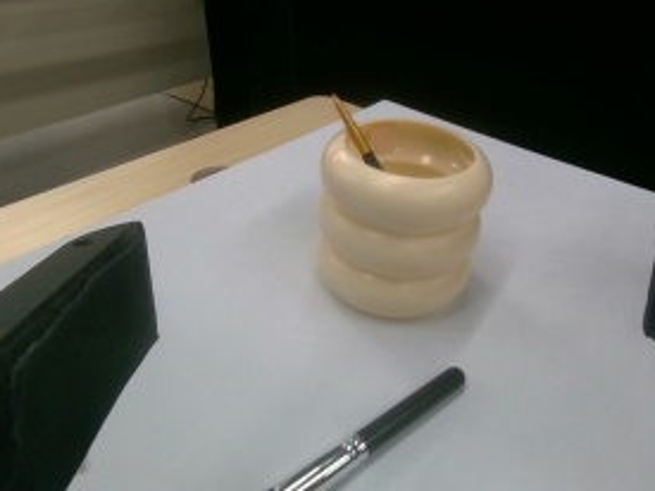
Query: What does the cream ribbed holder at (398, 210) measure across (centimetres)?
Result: 9.4
